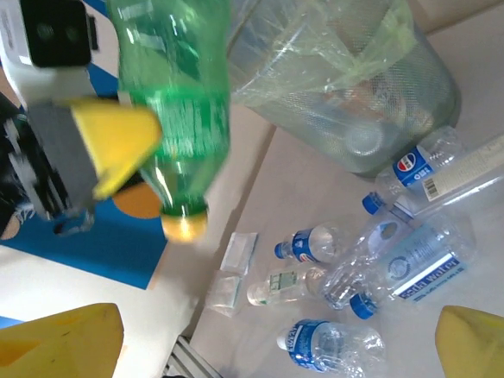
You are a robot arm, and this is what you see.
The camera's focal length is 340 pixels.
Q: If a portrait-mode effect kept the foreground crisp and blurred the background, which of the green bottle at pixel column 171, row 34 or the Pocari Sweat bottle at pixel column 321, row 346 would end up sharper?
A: The green bottle
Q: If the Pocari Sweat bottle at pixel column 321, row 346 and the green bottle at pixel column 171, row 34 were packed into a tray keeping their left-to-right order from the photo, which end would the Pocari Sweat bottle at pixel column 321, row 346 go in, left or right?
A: Right
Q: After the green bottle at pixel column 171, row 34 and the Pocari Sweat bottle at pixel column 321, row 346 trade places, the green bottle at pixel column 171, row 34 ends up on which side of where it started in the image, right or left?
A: Right
